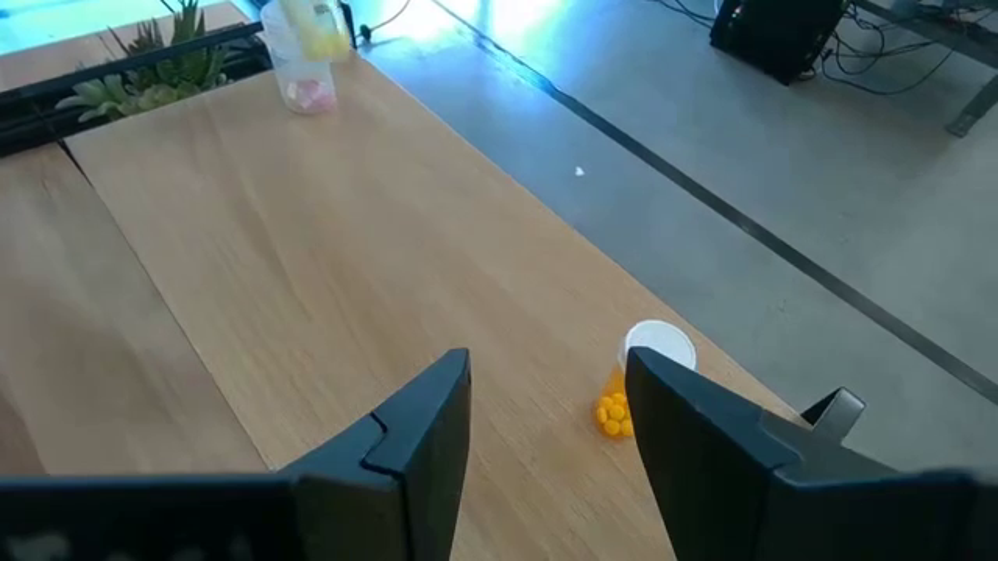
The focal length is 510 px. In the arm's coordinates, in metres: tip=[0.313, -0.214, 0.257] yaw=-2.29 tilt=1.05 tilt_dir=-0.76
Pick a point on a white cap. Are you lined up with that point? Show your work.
White cap: at (652, 334)
Going straight down, the gripper lands at: (512, 516)
Gap right in the image ≈ 0.046 m
Gap up in the image ≈ 0.047 m
Image right, in the arm's axes = (cos(yaw), sin(yaw)) = (cos(-2.29), sin(-2.29)) = (-0.659, -0.752)
Image up, in the arm's axes = (-sin(yaw), cos(yaw)) = (0.752, -0.659)
Move = gap right × image right + gap up × image up = 0.046 × (-0.659, -0.752) + 0.047 × (0.752, -0.659) = (0.005, -0.066) m
Target = tip + move = (0.313, -0.214) + (0.005, -0.066) = (0.318, -0.280) m
Length of the move = √(0.005² + (-0.066)²) = 0.066 m
Lined up (within 0.02 m)? 0.066 ≥ 0.02, so no
